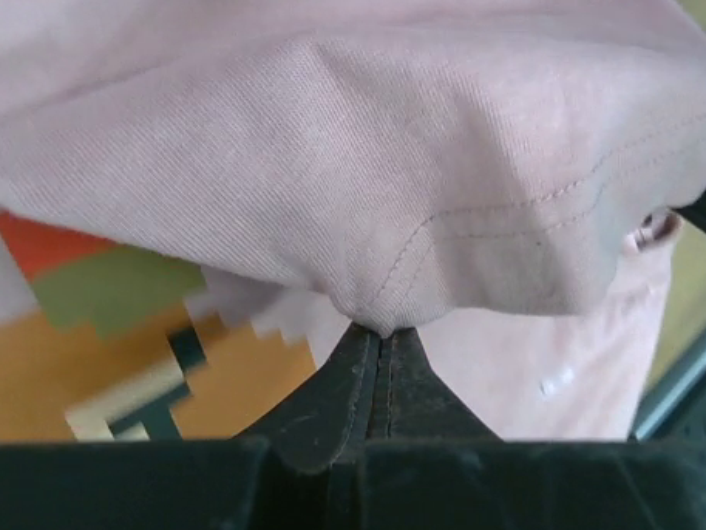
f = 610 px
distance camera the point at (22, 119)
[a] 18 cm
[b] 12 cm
b
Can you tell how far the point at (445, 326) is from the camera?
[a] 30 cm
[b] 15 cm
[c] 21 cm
c
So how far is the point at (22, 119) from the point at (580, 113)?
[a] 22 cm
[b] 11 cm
b
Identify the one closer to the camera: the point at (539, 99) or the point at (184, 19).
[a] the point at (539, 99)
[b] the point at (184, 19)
a
